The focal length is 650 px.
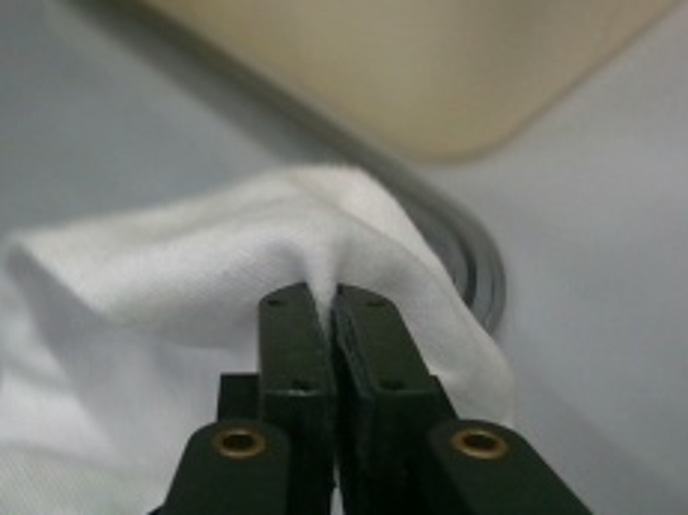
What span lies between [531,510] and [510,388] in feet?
0.275

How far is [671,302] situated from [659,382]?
2.1 cm

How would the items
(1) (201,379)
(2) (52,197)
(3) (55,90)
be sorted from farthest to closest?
(3) (55,90) → (2) (52,197) → (1) (201,379)

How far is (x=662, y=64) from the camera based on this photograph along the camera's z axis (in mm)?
205

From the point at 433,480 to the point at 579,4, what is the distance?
132mm

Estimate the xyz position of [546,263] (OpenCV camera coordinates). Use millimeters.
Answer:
(48, 2, 162)

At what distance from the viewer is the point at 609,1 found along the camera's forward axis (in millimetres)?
173

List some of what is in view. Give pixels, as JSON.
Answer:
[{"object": "fabric", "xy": [147, 331]}]

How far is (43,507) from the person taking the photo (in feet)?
0.372

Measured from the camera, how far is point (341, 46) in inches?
6.59

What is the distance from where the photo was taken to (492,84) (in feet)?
0.531

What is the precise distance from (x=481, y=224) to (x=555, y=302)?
26mm

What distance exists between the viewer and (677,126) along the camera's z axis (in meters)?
0.190

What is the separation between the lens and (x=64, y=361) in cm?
13.0

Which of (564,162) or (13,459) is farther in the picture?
(564,162)

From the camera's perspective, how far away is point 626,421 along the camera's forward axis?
13.8cm

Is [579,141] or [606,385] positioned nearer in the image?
[606,385]

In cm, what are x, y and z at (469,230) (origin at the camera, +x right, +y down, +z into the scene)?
(3.0, -0.6, 16.6)
